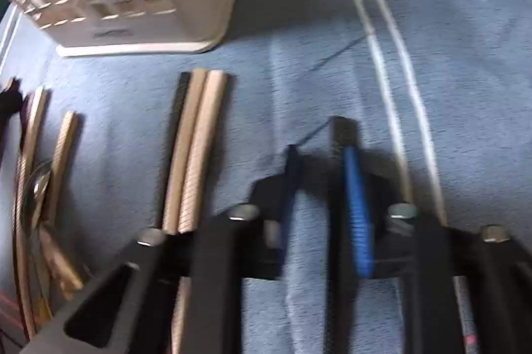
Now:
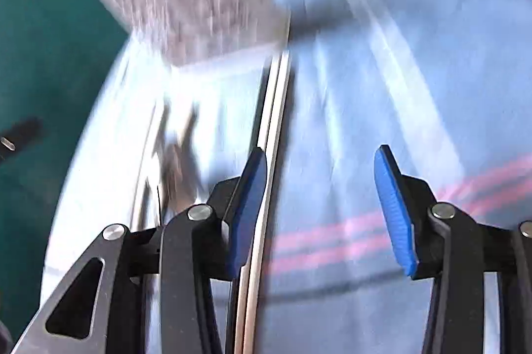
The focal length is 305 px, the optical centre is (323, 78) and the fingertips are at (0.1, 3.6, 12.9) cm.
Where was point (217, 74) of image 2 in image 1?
[115, 67]
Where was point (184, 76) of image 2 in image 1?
[70, 64]
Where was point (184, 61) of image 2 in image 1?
[75, 43]
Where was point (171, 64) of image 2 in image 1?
[56, 45]
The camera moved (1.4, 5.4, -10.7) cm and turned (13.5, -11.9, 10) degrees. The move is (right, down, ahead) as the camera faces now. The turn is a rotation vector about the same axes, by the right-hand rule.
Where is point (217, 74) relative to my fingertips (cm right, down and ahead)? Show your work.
In image 1: (115, 67)
Lens distortion: significant, but it mostly cancels in the depth
Corrected for the turn = (115, 67) rotated by (-13.5, 11.9, -10) degrees = (200, 165)
Disparity in y = 165 − 74 = 91 px
Pixels from centre = 165 − 78 = 87 px
Depth = (focal length × move down − pixels from centre × move ahead) / disparity = (305 × 5.4 − 87 × (-10.7)) / 91 = (1647 − (-930.9)) / 91 = 2577.9 / 91 = 28.3 cm
Right of the camera ≈ -10.4 cm
Down from the camera ≈ -0.4 cm
From the fingertips = (right, down, depth) − fingertips = (-10.4, -0.4, 28.3) − (0.1, 3.6, 12.9) = (-10.5, -4.0, 15.4) cm
Would closing now pinch that exact spot? no
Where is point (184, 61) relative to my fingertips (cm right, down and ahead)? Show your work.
In image 1: (75, 43)
Lens distortion: significant, but it mostly cancels in the depth
Corrected for the turn = (75, 43) rotated by (-13.5, 11.9, -10) degrees = (167, 149)
Disparity in y = 149 − 61 = 88 px
Pixels from centre = 149 − 78 = 71 px
Depth = (focal length × move down − pixels from centre × move ahead) / disparity = (305 × 5.4 − 71 × (-10.7)) / 88 = (1647 − (-759.7)) / 88 = 2406.7 / 88 = 27.3 cm
Right of the camera ≈ -13.5 cm
Down from the camera ≈ -1.6 cm
From the fingertips = (right, down, depth) − fingertips = (-13.5, -1.6, 27.3) − (0.1, 3.6, 12.9) = (-13.6, -5.2, 14.4) cm
Would closing now pinch that exact spot? no
